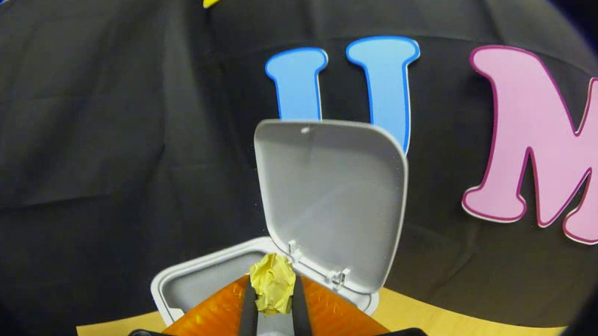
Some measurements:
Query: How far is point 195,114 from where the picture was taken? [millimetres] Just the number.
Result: 660
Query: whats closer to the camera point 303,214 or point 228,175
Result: point 303,214
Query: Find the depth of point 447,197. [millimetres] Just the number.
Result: 351
